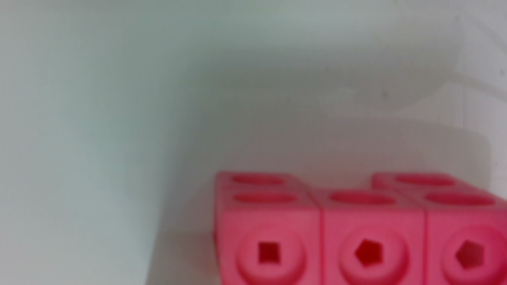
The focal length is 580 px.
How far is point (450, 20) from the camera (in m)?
0.145
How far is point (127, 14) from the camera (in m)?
0.145
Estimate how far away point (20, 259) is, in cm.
14.8
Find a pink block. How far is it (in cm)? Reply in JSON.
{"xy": [372, 228], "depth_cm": 10.7}
